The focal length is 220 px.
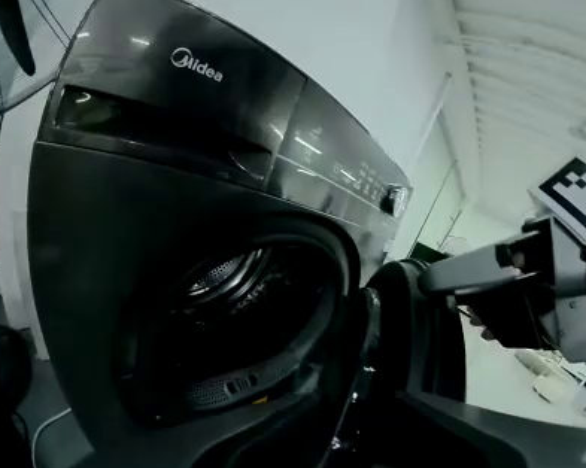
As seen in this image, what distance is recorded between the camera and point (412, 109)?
1.62m

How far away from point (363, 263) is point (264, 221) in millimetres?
260

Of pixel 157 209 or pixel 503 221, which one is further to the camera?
pixel 503 221

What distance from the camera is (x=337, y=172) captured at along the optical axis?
0.980 feet

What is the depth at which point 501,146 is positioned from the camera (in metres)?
2.38

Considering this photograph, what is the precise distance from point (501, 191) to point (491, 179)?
0.48 meters

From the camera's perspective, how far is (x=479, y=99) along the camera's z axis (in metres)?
1.97

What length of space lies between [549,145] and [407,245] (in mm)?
2447

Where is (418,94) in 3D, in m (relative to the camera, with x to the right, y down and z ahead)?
(0.935, -1.212, 1.591)

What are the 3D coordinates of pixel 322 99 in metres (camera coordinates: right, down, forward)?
(0.026, -0.154, 0.247)

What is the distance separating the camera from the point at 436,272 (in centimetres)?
15.1

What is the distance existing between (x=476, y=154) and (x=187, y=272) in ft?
14.37

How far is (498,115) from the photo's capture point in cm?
193.7

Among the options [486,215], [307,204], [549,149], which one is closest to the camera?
[307,204]

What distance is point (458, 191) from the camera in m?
4.07

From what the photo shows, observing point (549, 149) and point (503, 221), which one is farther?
point (503, 221)

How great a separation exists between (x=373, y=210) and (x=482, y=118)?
327.1 cm

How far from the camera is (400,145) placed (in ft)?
5.64

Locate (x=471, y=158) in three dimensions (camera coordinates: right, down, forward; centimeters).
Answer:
(294.6, -148.7, 312.0)

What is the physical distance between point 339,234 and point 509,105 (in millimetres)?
2973

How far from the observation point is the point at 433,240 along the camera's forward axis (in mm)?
4218

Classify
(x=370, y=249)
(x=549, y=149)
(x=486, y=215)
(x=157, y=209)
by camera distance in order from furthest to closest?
(x=486, y=215), (x=549, y=149), (x=370, y=249), (x=157, y=209)

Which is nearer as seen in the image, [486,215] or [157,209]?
[157,209]
